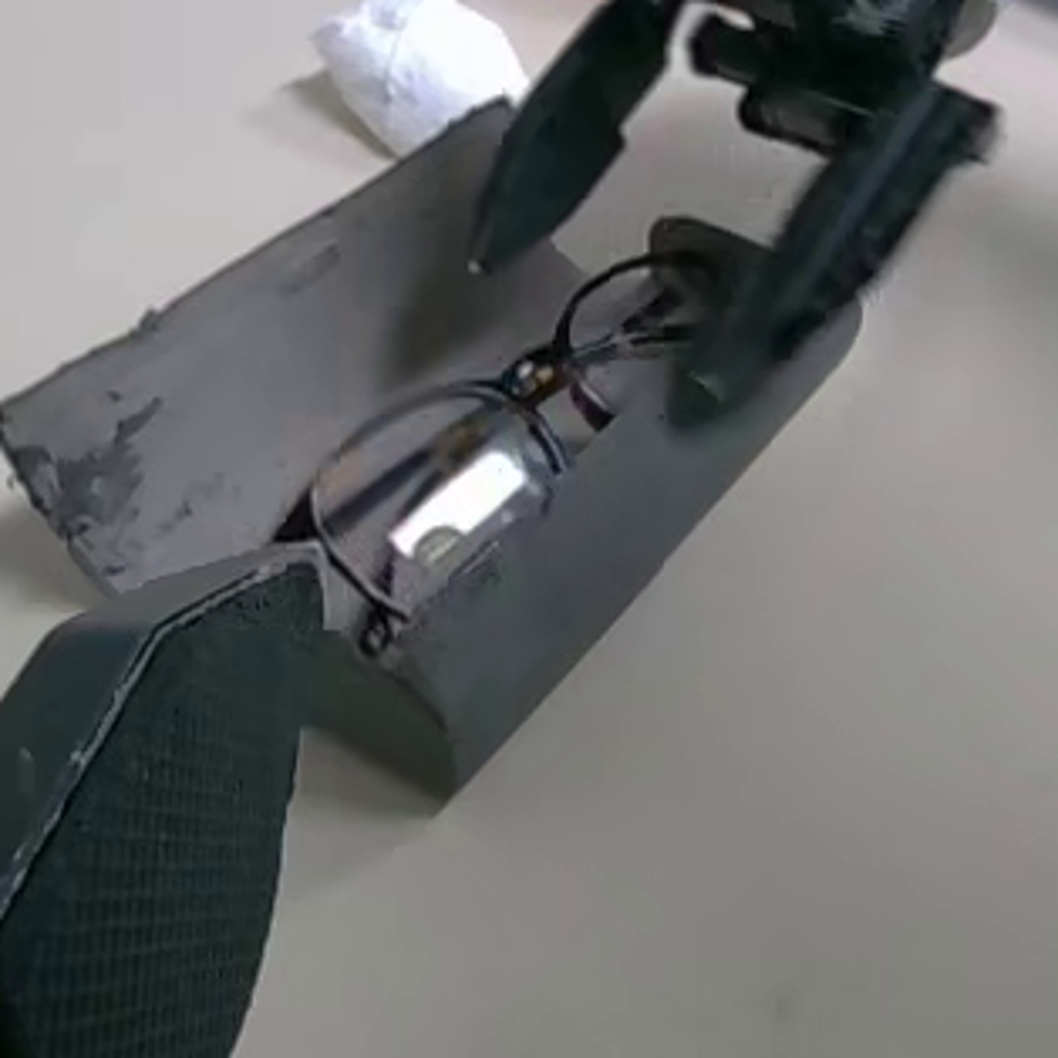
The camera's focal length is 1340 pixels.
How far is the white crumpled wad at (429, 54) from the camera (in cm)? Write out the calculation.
True size: about 5.7 cm
Edge pixels: (338, 100), (492, 23)
Size in the image = sqrt((492 - 338)^2 + (100 - 23)^2) = 172 px
Depth = focal length * true size / size in the image = 1340 * 5.7 / 172 = 44.4 cm
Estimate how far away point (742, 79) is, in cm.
30.0
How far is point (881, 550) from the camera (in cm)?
27.6
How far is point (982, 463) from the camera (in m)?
0.295
